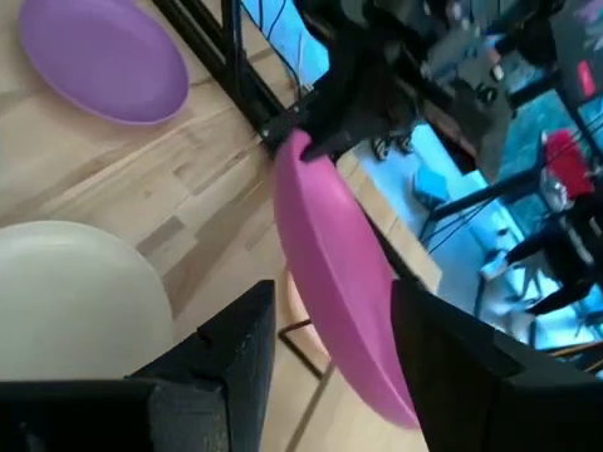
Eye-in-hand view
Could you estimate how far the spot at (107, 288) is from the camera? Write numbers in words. forty-two centimetres
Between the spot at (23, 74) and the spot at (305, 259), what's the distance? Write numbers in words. forty-three centimetres
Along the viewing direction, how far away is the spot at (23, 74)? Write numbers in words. forty-four centimetres
